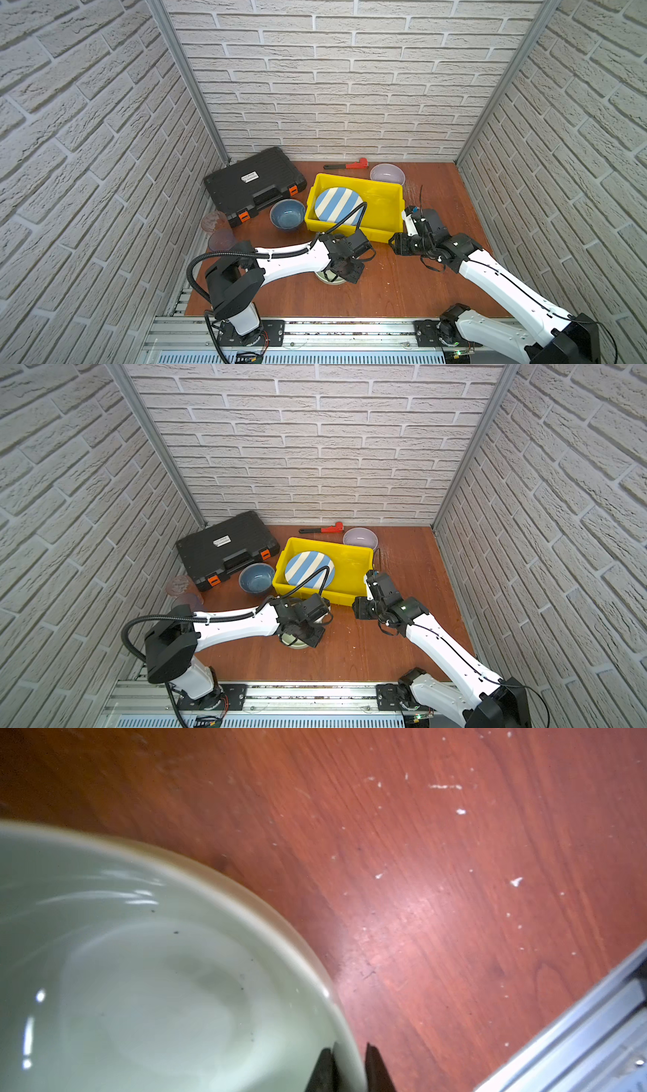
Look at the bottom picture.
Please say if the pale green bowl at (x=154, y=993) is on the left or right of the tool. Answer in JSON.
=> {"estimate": "left"}
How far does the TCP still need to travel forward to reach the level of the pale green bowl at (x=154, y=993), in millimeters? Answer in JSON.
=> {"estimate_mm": 26}
